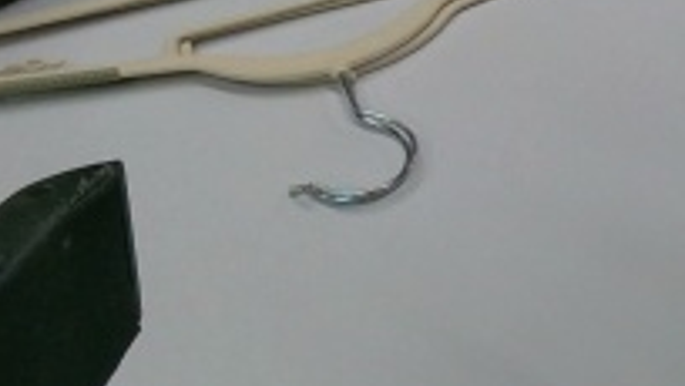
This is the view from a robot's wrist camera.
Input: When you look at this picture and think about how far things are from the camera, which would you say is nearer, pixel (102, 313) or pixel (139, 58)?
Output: pixel (102, 313)
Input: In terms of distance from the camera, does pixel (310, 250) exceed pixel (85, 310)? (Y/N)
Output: Y
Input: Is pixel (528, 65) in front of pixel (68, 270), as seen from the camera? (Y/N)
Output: N
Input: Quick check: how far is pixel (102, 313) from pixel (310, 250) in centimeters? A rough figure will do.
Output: 19 centimeters
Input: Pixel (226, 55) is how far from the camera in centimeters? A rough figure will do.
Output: 38 centimeters
